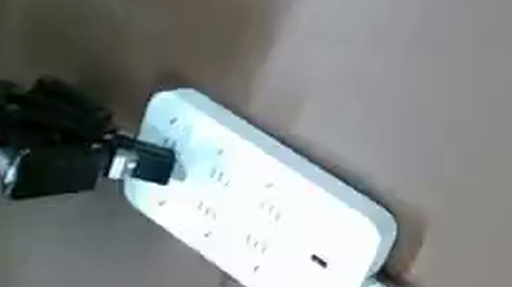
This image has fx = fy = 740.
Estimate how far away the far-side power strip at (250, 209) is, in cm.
49.5
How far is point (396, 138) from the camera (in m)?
0.448
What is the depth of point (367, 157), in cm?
45.9
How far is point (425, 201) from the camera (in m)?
0.448
